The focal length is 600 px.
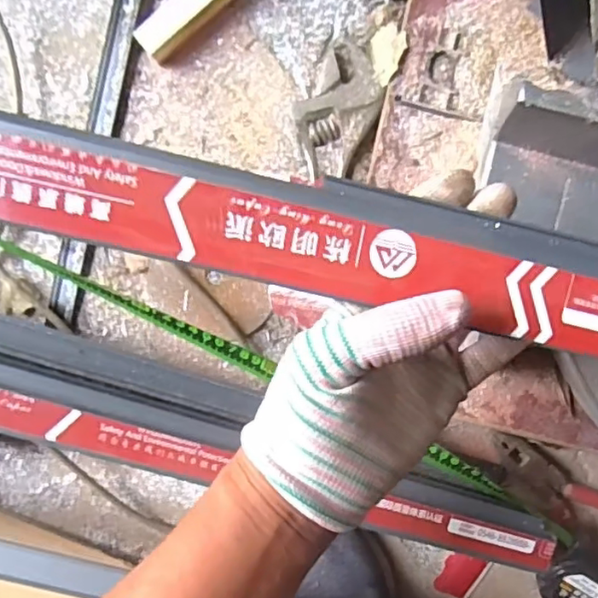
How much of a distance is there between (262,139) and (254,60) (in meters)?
0.059

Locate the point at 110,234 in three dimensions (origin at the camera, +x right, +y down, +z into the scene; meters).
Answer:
(-0.082, -0.026, 0.302)

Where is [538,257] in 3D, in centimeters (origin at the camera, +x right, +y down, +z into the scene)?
(11.7, -2.0, 28.1)

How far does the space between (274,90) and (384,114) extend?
0.304 feet

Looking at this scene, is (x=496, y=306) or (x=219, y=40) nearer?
(x=496, y=306)

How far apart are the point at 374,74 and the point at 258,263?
261mm

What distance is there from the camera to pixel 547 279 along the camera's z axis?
27.6 centimetres

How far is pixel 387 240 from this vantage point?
286 mm

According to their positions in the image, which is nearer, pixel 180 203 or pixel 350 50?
pixel 180 203

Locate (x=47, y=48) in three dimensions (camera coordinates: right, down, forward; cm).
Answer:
(-18.3, -18.3, 54.3)

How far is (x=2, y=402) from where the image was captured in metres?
0.406

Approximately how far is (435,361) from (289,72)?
11.84 inches

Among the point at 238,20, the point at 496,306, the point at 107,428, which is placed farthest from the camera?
the point at 238,20

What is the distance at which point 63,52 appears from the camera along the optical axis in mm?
541

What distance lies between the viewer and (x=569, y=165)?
1.241ft

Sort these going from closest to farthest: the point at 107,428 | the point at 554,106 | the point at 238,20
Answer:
the point at 554,106
the point at 107,428
the point at 238,20

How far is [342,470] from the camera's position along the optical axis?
26.6 centimetres

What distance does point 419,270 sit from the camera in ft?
0.929

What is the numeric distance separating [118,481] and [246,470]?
28.9 cm

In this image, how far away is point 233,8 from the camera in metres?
0.523

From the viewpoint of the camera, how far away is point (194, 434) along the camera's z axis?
415 millimetres

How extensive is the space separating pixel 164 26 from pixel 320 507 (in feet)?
1.309

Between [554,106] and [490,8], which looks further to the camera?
[490,8]
